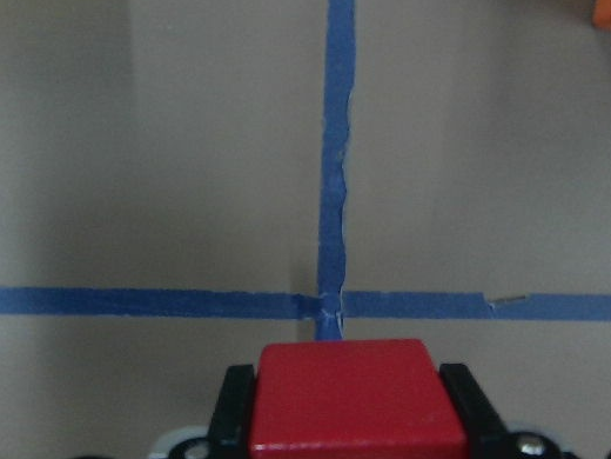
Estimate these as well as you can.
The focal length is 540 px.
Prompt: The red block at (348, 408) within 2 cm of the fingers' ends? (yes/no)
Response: No.

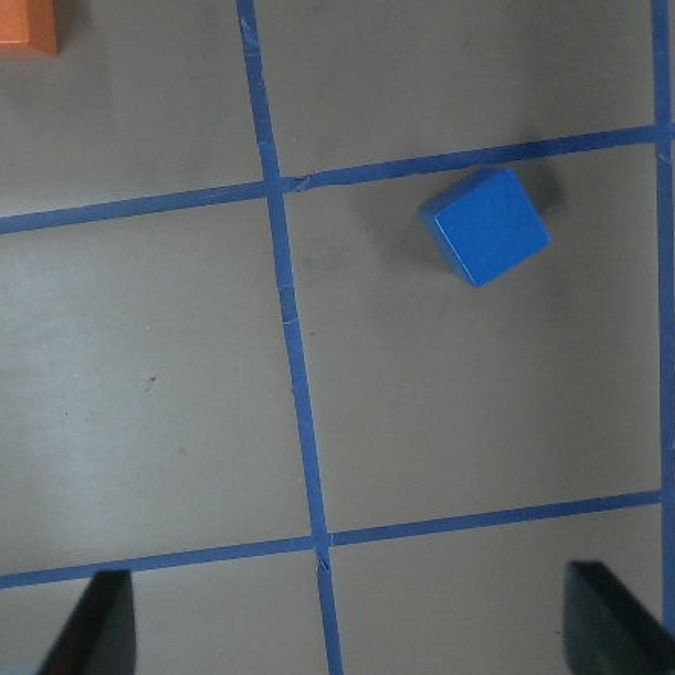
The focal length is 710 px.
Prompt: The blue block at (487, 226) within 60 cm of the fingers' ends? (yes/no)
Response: Yes.

